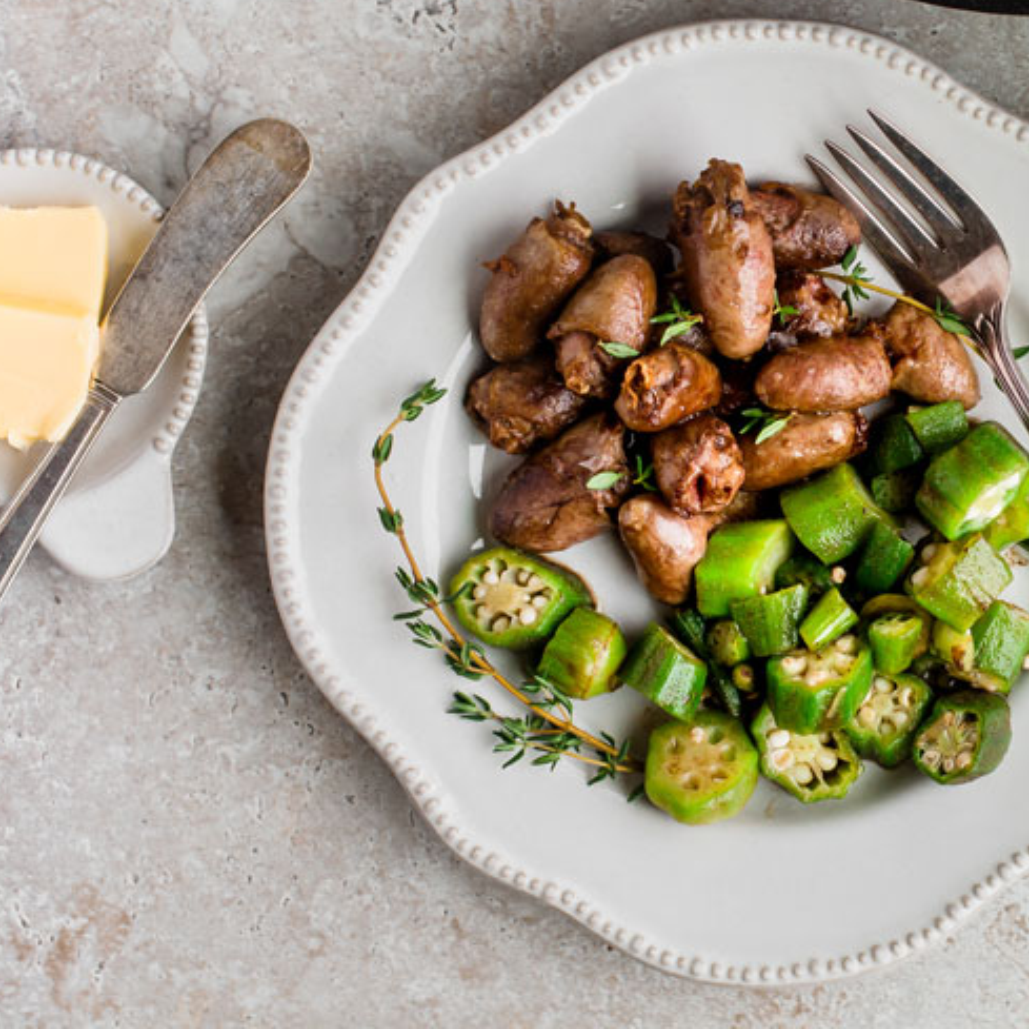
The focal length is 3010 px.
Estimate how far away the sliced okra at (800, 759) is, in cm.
82.8
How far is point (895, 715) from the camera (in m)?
0.831
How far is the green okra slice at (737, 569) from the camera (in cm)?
81.5
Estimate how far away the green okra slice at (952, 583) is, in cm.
82.0
